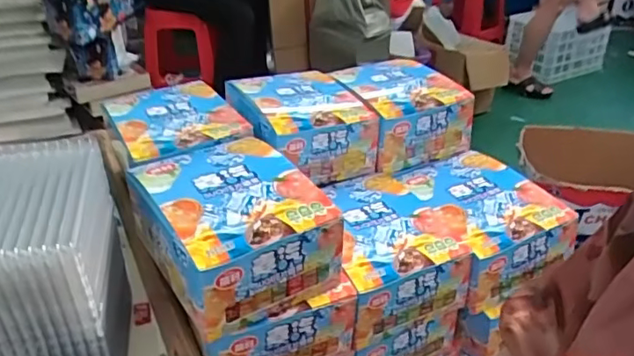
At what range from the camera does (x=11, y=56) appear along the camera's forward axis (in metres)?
1.888

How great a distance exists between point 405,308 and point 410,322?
0.029m

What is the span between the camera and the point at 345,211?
0.694 m

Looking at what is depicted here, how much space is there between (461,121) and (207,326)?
46.8 cm

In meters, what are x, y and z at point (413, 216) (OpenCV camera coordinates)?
(0.116, 0.047, 0.683)

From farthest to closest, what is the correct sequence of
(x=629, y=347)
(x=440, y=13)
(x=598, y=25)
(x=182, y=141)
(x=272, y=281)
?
(x=598, y=25) > (x=440, y=13) > (x=182, y=141) > (x=272, y=281) > (x=629, y=347)

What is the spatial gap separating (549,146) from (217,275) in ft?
4.778

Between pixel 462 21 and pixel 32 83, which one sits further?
pixel 462 21

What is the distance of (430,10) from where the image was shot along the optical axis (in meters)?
2.283

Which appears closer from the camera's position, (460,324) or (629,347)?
(629,347)

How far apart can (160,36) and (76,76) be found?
2.050ft

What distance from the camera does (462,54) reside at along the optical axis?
7.149 ft

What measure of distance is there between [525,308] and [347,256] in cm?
25.1

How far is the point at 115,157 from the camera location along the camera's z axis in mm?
848

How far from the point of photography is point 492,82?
2.236 m

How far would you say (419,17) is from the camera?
2376 millimetres

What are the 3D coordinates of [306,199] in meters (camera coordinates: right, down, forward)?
(-0.011, 0.021, 0.558)

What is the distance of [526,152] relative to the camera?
5.443 feet

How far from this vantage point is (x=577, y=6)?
2394 mm

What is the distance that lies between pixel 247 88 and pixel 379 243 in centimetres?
30.8

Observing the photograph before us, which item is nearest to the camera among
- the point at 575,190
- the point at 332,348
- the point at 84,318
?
the point at 84,318

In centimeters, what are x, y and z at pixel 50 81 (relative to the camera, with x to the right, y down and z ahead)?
(-94.4, -34.3, 197.6)
